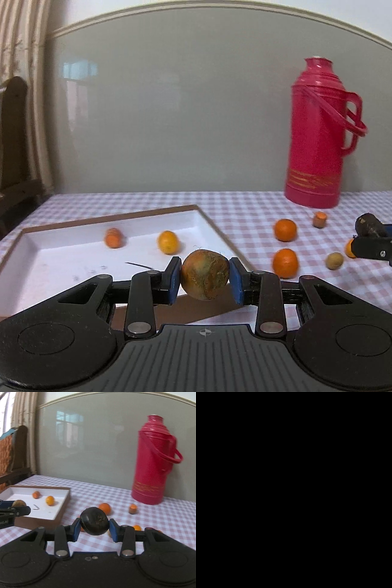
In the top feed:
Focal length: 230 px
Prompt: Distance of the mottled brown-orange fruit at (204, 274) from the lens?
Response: 12.9 cm

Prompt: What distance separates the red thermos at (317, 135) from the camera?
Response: 44.1 cm

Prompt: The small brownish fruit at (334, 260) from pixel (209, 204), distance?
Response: 31.4 cm

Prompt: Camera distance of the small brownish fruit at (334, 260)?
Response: 26.9 cm

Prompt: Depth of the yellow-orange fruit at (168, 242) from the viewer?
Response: 32.5 cm

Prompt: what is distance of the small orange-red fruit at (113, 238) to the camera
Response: 34.2 cm

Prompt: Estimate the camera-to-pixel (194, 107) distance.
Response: 56.9 cm

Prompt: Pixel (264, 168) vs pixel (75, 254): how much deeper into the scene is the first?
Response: 29.0 cm

